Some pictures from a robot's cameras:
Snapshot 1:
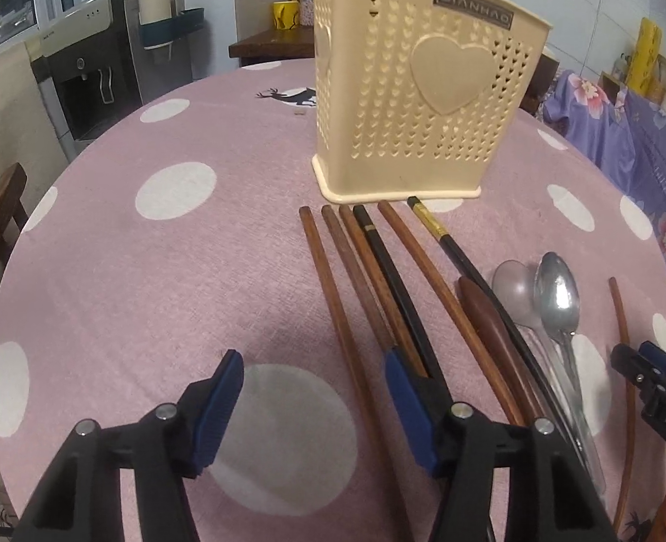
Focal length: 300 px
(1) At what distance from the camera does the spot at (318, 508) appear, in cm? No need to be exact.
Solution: about 9 centimetres
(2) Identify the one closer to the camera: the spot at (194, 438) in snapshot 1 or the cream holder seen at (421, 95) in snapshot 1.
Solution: the spot at (194, 438) in snapshot 1
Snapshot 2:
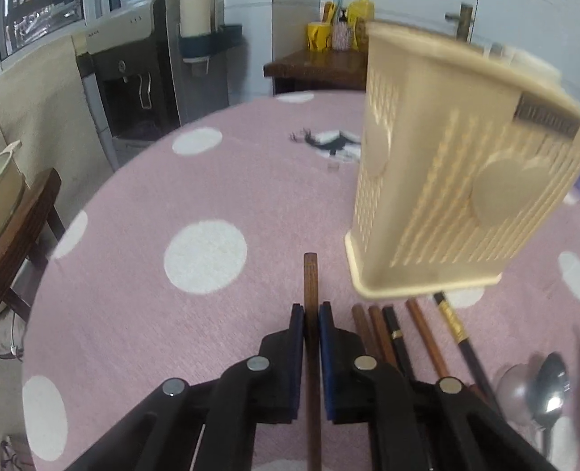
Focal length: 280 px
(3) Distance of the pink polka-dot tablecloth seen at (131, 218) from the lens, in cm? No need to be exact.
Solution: about 24 centimetres
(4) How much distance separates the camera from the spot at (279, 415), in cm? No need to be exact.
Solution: about 6 centimetres
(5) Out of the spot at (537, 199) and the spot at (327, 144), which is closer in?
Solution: the spot at (537, 199)
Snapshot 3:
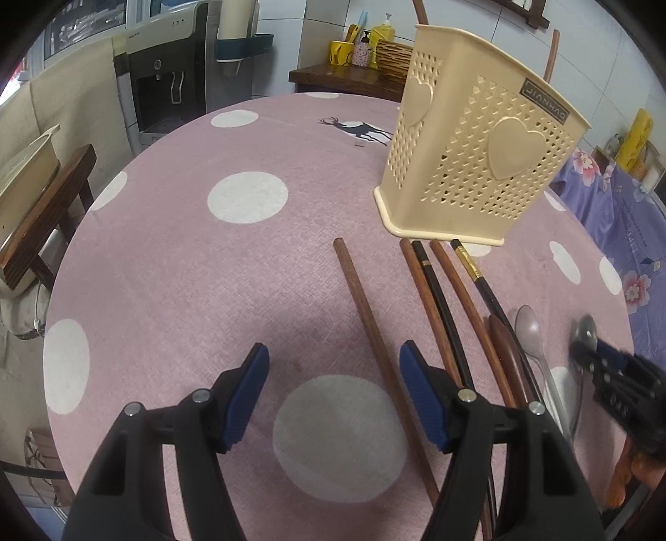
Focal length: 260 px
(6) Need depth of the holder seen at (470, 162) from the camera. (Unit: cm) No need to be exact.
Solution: about 13 centimetres
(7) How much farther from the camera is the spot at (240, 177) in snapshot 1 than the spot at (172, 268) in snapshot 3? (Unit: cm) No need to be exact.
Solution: 6 centimetres
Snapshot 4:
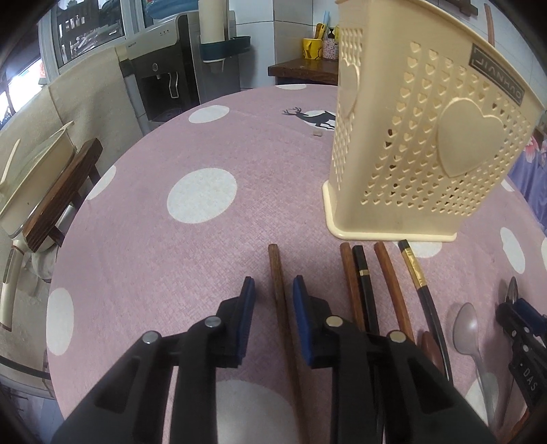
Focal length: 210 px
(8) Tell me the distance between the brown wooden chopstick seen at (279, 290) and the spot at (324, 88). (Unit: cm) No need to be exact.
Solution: about 43 centimetres
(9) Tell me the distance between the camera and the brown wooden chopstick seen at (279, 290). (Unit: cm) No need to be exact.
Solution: about 12 centimetres
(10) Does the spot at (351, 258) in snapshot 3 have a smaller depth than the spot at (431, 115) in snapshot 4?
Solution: no
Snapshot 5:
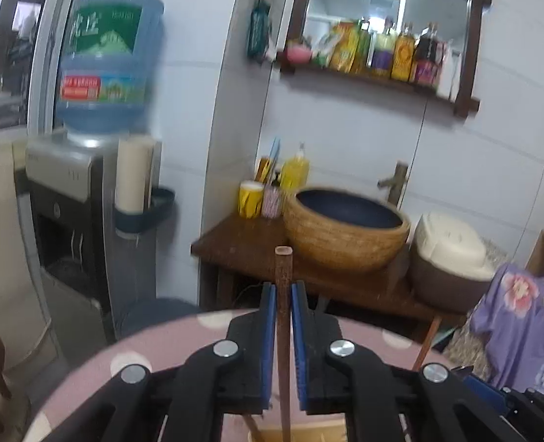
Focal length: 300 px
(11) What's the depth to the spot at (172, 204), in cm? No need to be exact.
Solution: about 80 centimetres
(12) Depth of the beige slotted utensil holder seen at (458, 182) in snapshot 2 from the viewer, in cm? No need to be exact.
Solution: about 10 centimetres
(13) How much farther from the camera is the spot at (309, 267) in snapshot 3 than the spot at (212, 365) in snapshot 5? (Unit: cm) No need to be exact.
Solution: 9 centimetres
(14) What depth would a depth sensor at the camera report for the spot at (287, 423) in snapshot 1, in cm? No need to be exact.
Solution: about 11 centimetres
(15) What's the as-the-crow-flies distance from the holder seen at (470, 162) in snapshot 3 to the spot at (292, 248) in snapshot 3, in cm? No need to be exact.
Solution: about 13 centimetres
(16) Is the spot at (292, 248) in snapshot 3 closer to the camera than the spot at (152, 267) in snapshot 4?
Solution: no
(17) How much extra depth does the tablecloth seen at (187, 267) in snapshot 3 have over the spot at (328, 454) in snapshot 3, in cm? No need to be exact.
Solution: about 5 centimetres
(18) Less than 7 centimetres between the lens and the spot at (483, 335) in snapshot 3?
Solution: no
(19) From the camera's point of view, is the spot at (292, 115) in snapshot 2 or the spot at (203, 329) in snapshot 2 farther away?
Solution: the spot at (292, 115) in snapshot 2
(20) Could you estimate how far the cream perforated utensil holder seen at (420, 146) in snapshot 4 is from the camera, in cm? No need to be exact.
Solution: about 8 centimetres
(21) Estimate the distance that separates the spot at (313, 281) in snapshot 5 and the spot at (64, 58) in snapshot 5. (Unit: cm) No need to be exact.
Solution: about 87 centimetres
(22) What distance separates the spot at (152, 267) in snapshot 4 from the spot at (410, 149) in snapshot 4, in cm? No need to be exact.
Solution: about 18 centimetres
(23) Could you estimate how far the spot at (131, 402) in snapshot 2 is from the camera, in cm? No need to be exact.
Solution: about 13 centimetres
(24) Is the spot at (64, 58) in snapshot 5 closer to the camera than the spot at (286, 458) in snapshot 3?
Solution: no
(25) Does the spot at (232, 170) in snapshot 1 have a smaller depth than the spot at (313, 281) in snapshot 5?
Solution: yes
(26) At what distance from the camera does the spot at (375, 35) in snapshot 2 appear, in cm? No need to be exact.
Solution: about 9 centimetres
